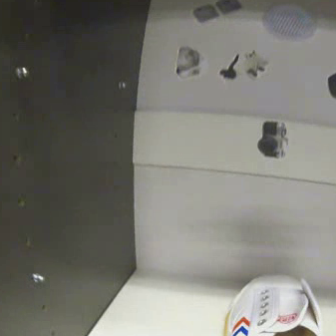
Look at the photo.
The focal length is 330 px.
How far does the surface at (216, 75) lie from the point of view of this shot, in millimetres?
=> 374mm.
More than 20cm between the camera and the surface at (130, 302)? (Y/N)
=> Y.
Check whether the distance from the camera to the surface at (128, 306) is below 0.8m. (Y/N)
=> Y.
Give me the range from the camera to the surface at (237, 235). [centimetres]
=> 39cm.
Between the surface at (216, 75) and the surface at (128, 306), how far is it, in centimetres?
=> 32cm.
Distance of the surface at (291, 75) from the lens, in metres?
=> 0.35m.
